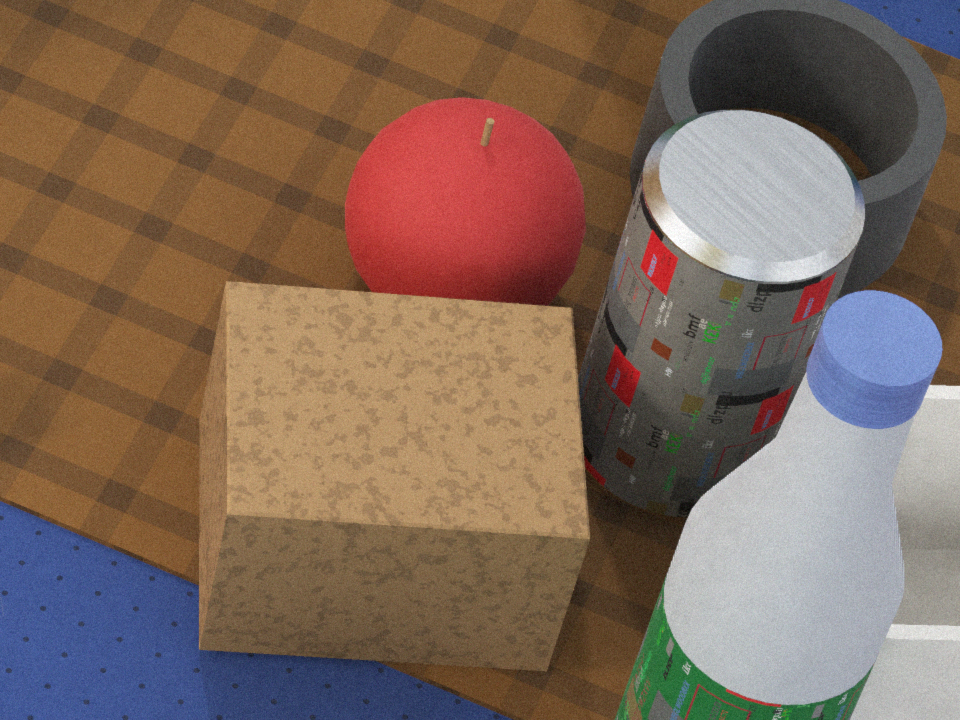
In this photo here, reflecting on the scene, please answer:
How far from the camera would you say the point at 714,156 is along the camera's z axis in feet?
3.732

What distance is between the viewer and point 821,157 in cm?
114.5

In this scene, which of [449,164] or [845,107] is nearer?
[449,164]

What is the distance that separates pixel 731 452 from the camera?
3.870ft

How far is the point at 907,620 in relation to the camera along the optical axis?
1.194 meters

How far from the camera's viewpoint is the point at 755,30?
50.88 inches

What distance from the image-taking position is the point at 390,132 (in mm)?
1209

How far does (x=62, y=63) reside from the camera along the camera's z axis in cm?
128.2

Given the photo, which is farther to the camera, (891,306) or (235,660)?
(235,660)

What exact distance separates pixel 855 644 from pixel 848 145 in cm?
34.0

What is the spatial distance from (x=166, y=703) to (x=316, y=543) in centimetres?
7.1

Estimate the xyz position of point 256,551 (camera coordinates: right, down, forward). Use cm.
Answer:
(-6.3, 5.4, 110.9)

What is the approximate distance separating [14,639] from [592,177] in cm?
26.9

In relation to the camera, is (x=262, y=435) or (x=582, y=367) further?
(x=582, y=367)

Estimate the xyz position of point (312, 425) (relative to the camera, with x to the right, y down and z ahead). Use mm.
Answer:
(-48, 19, 1118)

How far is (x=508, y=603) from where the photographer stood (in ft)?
3.720

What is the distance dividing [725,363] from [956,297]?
0.166m
